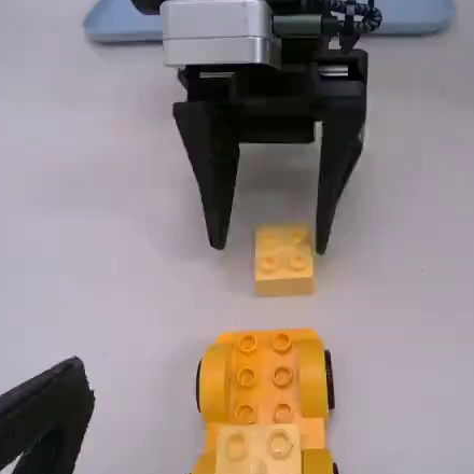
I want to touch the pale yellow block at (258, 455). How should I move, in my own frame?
0.5 inches to the left, 2.9 inches down, 1.3 inches forward
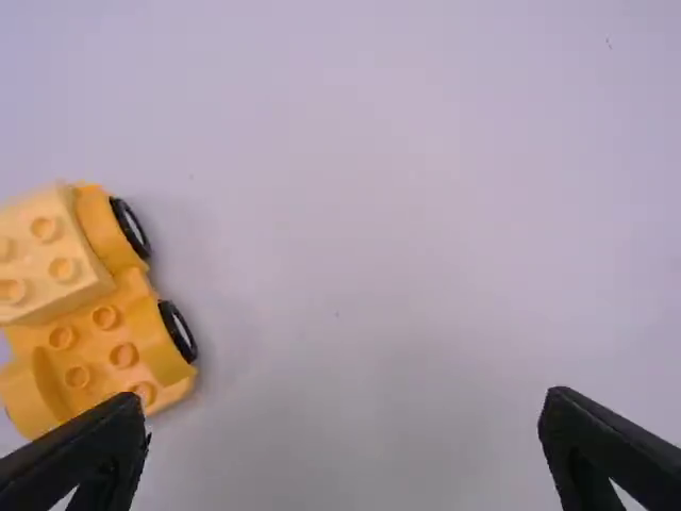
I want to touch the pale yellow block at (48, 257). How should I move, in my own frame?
4.0 inches to the left, 0.5 inches up, 2.3 inches forward
